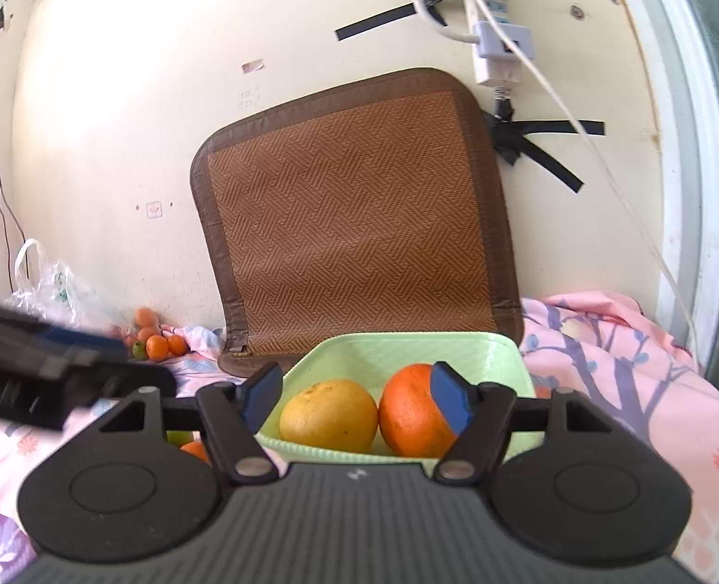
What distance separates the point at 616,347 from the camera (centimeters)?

That's 31.4 cm.

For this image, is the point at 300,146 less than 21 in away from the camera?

Yes.

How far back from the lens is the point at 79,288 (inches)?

Approximately 16.8 in.

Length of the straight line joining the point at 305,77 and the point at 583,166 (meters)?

0.371 m or so.

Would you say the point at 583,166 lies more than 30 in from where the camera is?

No.

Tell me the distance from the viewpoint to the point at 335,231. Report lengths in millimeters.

I'd say 407 mm.

